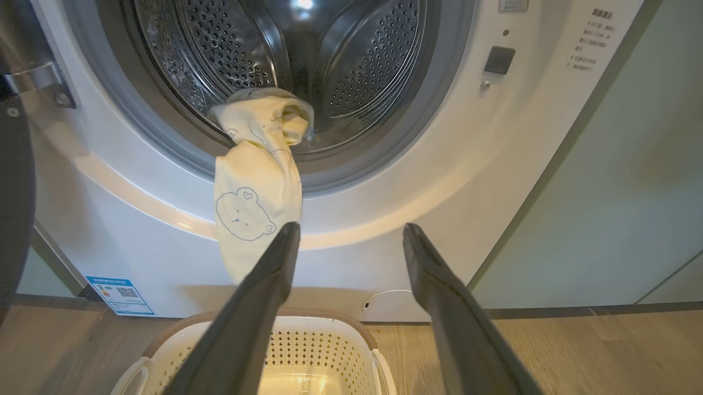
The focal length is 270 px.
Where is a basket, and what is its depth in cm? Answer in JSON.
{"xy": [318, 351], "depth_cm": 41.7}
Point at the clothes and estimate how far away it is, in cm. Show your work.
Position in the image: (257, 187)
Opposite edges: (214, 187), (301, 183)
Size in the image = √((301 − 214)² + (187 − 183)²) = 87 px
True size ≈ 9.8 cm
Distance = focal length × true size / size in the image = 270 × 9.8 / 87 = 30.4 cm
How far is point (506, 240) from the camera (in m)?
0.369
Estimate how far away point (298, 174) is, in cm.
30.6
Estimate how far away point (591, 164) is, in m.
0.295
